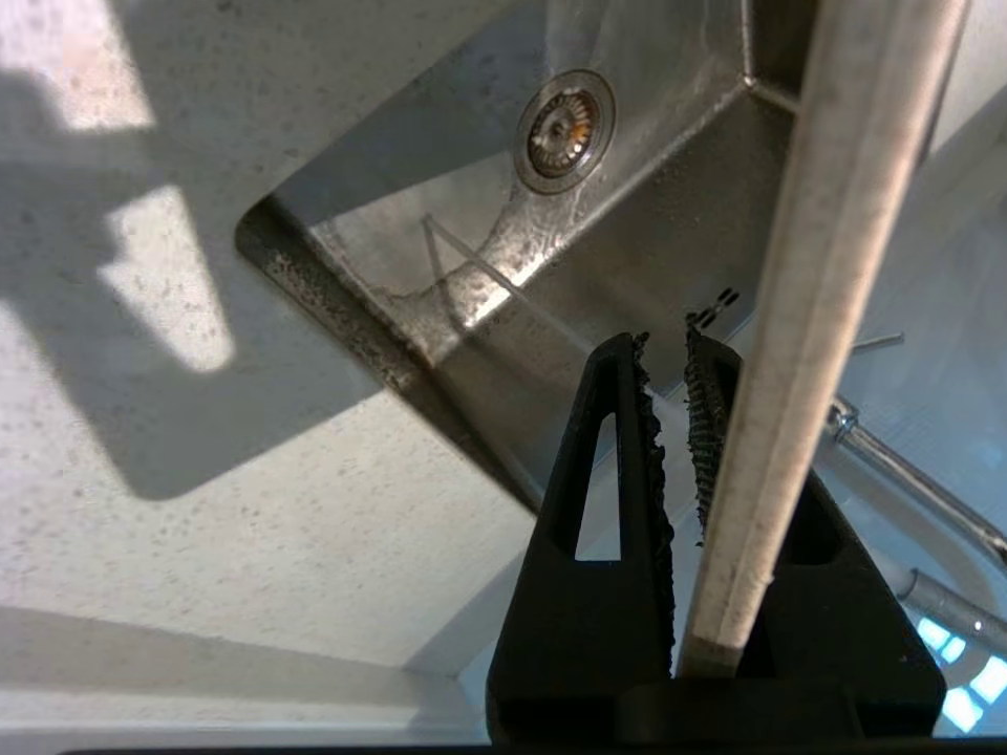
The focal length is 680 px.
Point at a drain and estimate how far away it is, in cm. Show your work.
Location: (564, 129)
Endpoints: (532, 188), (596, 74)
Span in the image = √((596 − 532)² + (188 − 74)²) = 131 px
Physical span ≈ 11.3 cm
Depth = focal length × physical span / span in the image = 680 × 11.3 / 131 = 58.7 cm
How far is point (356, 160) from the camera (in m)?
0.483
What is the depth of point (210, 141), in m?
0.206
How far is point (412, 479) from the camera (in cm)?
39.3
